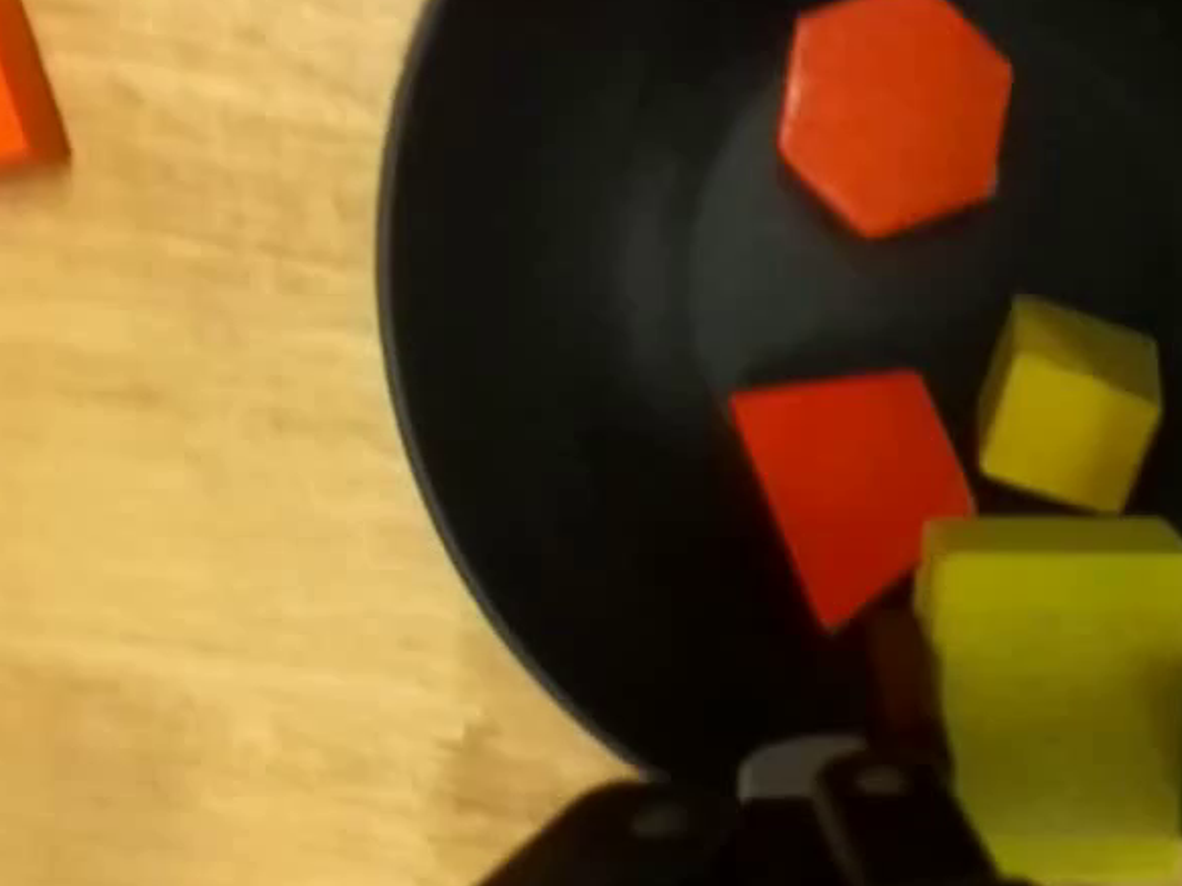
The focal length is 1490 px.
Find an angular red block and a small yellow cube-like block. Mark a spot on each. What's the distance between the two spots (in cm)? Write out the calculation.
Angular red block: at (895, 86), depth ≈ 24.6 cm
Small yellow cube-like block: at (1075, 370), depth ≈ 25.3 cm
Difference across the image ≈ 5.6 cm
Depth difference = 25.3 − 24.6 = 0.7 cm
Distance = √(difference across the image² + depth difference²) = √(5.6² + 0.7²) = 5.6 cm
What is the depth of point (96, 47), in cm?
26.1
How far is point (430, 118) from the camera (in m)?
0.201
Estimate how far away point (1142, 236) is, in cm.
26.8
